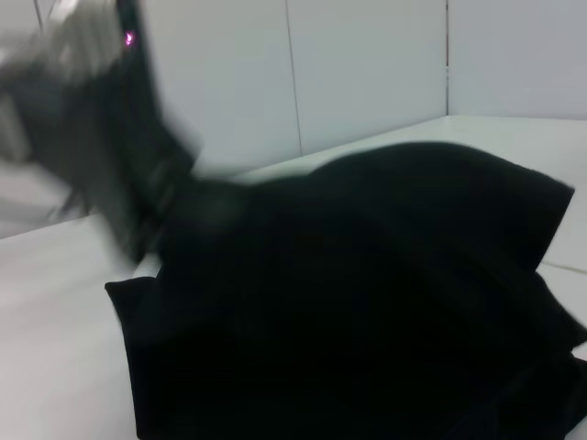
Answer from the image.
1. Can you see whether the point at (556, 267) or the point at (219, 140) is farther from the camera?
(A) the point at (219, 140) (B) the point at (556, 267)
(A) the point at (219, 140)
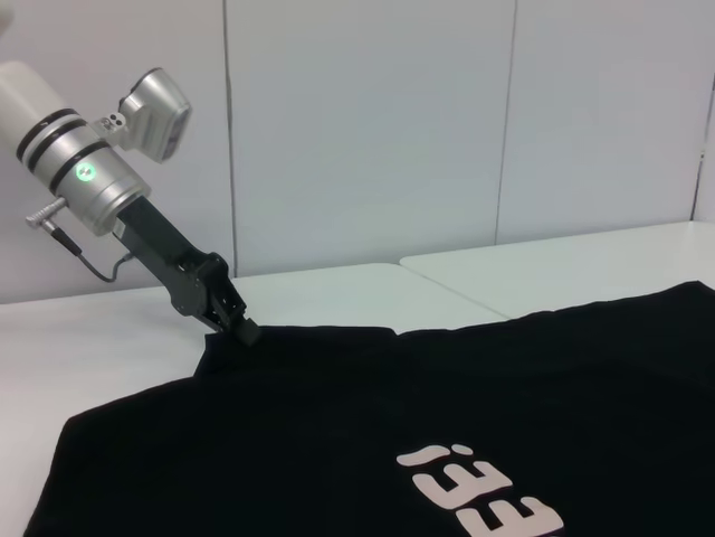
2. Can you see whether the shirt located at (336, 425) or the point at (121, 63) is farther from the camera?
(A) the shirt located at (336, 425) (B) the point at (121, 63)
(B) the point at (121, 63)
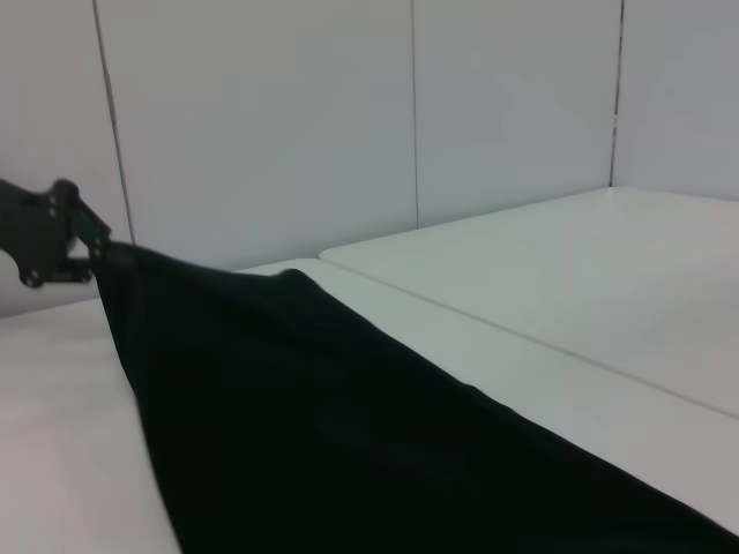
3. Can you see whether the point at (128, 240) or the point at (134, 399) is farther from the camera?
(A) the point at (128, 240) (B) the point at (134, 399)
(A) the point at (128, 240)
